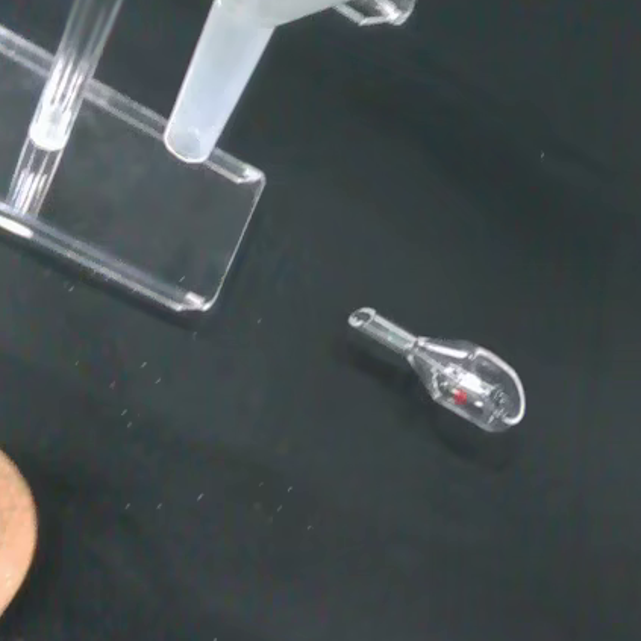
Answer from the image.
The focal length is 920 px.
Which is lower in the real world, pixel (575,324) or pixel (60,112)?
Pixel (575,324).
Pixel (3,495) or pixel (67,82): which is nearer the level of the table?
Pixel (3,495).
